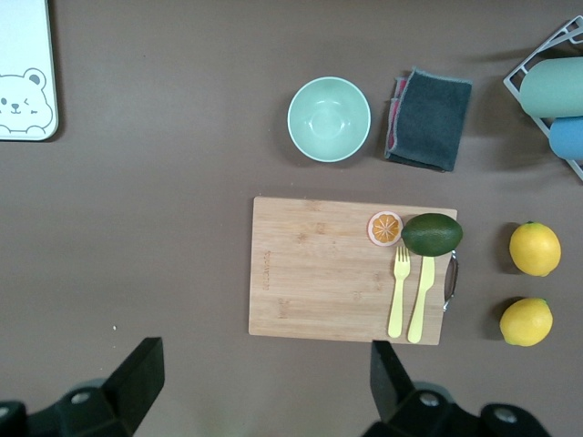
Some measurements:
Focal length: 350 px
Input: Straight-line distance, the surface at (289, 420) to the lemons near (526, 322)? No need to be exact. Write numbers in words.
Output: four hundred thirty-nine millimetres
Input: Which sits in front relative to the camera, the surface at (549, 66) or the lemons near (526, 322)?
Output: the surface at (549, 66)
Input: How far apart, point to point, are the surface at (487, 204) and the surface at (177, 314)? No need to be exact. Write numbers in words.
Output: five hundred sixty millimetres
Input: What depth does the camera see the surface at (520, 76) at? No need to be exact. Write numbers in words.
Output: five hundred forty-three millimetres
Input: What depth would a depth sensor at the camera report for the surface at (289, 420)? No need to be exact. Write numbers in words.
Output: six hundred forty-four millimetres
Input: The surface at (487, 204): more than 300 millimetres from the lens or not?
Output: yes
Input: How far away does the surface at (461, 280) sit from the point where this was shot? No need to be exact. Write numbers in words.
Output: five hundred ninety-eight millimetres
Input: The surface at (177, 314): more than 1400 millimetres from the lens or not?
Output: no
